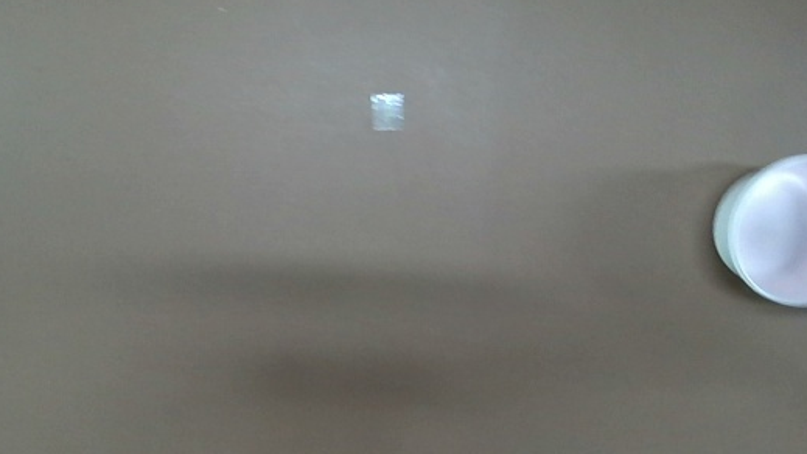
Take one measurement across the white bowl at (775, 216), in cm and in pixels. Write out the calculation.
True size ≈ 12.1 cm
Opposite edges: (782, 159), (782, 303)
Apparent size = 303 - 159 = 144 px
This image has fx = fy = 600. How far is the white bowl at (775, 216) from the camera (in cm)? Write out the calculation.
Depth = focal length × true size / apparent size = 600 × 12.1 / 144 = 50.4 cm
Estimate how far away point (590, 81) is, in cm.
50.4
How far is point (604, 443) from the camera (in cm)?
55.9
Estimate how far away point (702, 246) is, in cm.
52.7
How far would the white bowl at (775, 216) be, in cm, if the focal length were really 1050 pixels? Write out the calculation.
Depth = focal length × true size / apparent size = 1050 × 12.1 / 144 = 88.2 cm
